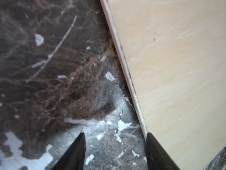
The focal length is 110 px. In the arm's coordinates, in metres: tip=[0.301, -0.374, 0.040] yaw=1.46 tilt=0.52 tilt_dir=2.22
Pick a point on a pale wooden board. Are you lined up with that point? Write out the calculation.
Pale wooden board: at (200, 53)
Spot straight below the gripper: (105, 121)
Offset right in the picture ≈ 0.122 m
Offset up in the picture ≈ 0.070 m
Picture right, in the arm's axes = (cos(yaw), sin(yaw)) = (cos(1.46), sin(1.46)) = (0.111, 0.994)
Picture up, in the arm's axes = (-sin(yaw), cos(yaw)) = (-0.994, 0.111)
Move = offset right × picture right + offset up × picture up = 0.122 × (0.111, 0.994) + 0.070 × (-0.994, 0.111) = (-0.056, 0.129) m
Target = tip + move = (0.301, -0.374) + (-0.056, 0.129) = (0.245, -0.245) m
Distance to move = √((-0.056)² + 0.129²) = 0.141 m
Lined up (within 0.02 m)? 0.141 ≥ 0.02, so no
